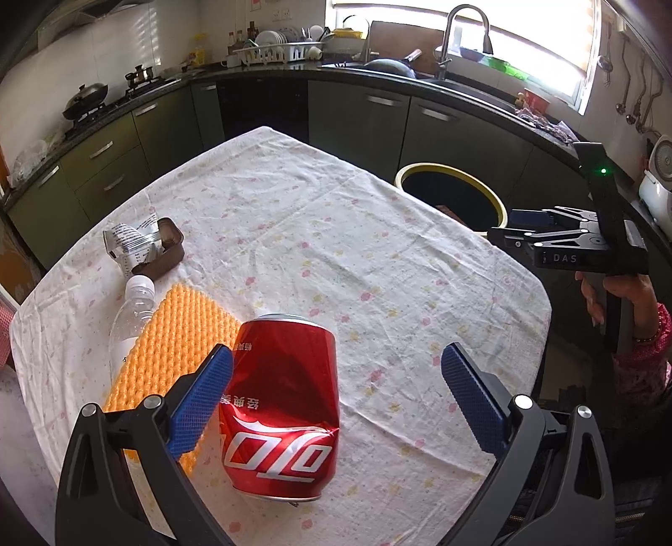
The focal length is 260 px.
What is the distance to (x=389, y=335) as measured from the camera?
210 mm

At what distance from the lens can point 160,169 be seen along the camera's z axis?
118.2 centimetres

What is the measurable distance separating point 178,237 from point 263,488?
0.816ft

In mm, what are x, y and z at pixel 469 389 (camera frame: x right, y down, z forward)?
(51, 42, 81)

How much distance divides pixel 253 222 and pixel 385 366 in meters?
0.21

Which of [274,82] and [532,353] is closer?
[532,353]

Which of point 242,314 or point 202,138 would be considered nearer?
point 242,314

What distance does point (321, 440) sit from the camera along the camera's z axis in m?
0.12

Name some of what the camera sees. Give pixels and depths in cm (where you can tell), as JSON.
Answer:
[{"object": "clear plastic bottle", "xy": [125, 319]}, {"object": "orange sponge", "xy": [176, 336], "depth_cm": 14.0}, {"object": "crumpled wrapper", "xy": [130, 247], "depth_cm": 19.4}, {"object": "flowered tablecloth", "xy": [336, 251], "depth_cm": 26.6}, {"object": "dented red cola can", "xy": [281, 403], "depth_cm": 12.8}, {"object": "brown tin", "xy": [170, 247], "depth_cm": 23.0}]

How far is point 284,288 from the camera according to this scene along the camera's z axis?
0.23 metres

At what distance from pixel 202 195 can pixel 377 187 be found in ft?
0.83

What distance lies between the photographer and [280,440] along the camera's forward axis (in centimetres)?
11.2

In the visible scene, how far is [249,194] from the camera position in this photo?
325 mm

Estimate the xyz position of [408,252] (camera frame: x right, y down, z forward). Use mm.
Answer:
(80, -26, 270)

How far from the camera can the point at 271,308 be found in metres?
0.22

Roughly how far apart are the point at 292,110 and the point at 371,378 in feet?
3.46

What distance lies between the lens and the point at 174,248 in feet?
0.77

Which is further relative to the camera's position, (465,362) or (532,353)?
(532,353)
